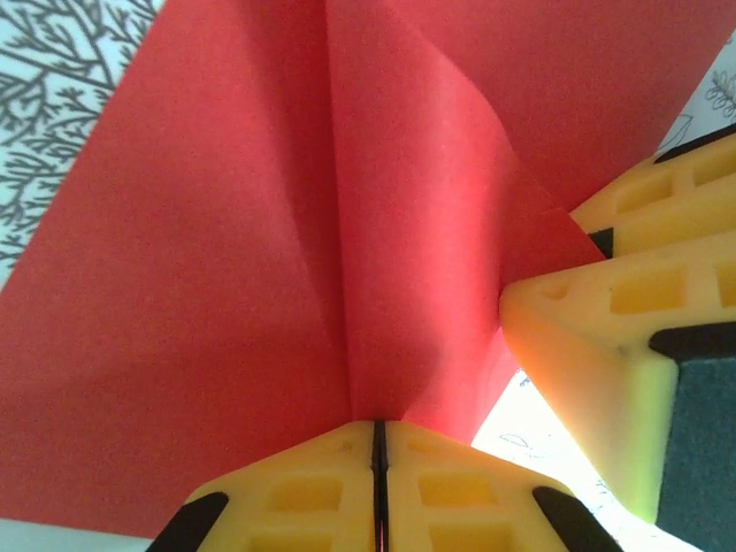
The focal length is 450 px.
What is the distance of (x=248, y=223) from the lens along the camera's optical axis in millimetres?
72

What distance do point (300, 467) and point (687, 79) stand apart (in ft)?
0.382

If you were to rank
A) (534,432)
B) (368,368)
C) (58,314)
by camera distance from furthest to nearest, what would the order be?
(534,432), (368,368), (58,314)

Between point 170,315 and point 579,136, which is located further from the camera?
point 579,136

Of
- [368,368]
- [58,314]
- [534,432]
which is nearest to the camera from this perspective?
[58,314]

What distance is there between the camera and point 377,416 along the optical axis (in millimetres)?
91

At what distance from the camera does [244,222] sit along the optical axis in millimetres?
72

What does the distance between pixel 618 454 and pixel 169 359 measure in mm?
72

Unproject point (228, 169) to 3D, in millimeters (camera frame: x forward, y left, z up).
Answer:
(68, 22, 16)

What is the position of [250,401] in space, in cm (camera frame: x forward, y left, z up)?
(8.1, 2.2, -2.3)

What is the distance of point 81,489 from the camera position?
7.3 centimetres

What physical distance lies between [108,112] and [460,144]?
0.177 ft

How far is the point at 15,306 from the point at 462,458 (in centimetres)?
7.0

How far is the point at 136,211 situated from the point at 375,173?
0.037m

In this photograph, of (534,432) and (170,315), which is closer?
(170,315)

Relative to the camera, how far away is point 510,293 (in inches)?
3.45

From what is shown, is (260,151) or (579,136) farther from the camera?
(579,136)

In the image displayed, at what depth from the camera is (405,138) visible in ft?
0.239

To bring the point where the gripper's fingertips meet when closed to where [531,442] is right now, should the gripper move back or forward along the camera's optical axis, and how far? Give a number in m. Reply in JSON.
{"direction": "forward", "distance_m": 0.023}

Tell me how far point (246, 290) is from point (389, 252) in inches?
0.98

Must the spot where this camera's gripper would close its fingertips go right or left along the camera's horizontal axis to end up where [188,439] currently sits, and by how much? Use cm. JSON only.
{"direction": "left", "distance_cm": 3.4}

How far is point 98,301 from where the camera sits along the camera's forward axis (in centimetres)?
6.6

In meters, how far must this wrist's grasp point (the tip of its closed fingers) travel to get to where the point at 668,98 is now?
0.100

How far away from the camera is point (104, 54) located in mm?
58

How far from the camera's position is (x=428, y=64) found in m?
0.071

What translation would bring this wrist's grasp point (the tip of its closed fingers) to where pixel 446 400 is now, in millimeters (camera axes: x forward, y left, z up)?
(1, -14, 8)

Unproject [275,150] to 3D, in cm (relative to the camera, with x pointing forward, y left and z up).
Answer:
(7.0, 1.5, 2.0)
